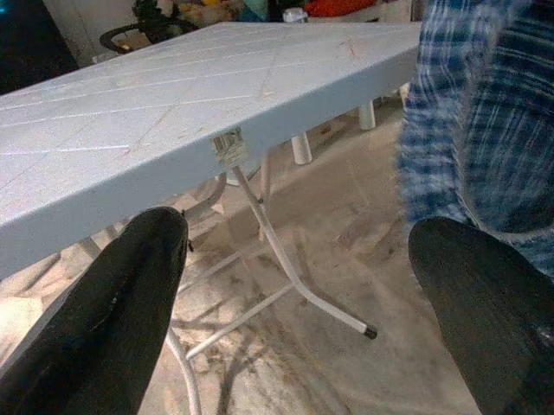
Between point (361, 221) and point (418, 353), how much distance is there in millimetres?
486

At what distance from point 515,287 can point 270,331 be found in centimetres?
95.8

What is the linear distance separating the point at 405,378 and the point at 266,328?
37.0cm

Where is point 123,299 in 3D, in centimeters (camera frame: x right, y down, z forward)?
(-2.8, 1.7, 6.3)

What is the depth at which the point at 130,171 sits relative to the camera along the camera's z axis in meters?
0.297

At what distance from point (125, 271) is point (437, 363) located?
918 millimetres

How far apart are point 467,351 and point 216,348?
3.186 ft

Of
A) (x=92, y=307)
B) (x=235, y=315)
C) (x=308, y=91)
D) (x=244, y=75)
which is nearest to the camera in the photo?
(x=92, y=307)

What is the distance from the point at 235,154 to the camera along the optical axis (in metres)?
0.340

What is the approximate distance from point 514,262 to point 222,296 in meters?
1.077

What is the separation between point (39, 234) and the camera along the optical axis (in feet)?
0.904

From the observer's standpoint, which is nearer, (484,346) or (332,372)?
(484,346)

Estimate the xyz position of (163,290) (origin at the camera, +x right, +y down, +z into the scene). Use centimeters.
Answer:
(-2.6, 1.9, 8.0)

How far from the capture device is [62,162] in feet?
1.116

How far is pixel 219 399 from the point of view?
0.850 meters

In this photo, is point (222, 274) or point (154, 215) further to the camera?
point (222, 274)

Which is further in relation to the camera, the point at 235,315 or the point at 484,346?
the point at 235,315

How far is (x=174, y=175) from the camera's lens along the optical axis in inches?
12.41

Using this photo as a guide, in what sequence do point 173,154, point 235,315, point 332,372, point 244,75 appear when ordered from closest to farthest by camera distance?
point 173,154 → point 244,75 → point 332,372 → point 235,315

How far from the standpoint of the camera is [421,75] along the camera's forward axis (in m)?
0.264

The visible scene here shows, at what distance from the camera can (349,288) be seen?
101.5cm

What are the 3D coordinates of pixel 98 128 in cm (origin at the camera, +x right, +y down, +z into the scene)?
(-20.9, -8.8, 40.5)

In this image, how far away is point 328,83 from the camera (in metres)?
0.371
